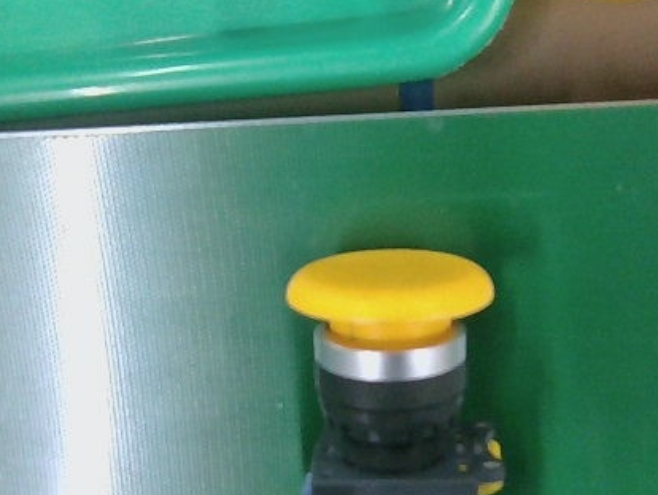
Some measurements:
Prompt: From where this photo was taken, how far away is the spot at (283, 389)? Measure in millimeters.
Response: 169 millimetres.

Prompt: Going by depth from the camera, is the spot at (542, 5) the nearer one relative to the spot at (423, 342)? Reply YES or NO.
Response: NO.

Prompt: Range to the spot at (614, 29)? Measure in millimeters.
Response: 212 millimetres.

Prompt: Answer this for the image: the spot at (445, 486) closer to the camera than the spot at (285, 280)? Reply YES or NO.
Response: YES.

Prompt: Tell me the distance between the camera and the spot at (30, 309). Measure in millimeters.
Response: 174 millimetres.

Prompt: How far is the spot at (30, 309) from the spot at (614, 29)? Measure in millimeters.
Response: 175 millimetres.

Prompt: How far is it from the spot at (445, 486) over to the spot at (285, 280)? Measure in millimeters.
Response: 57 millimetres.

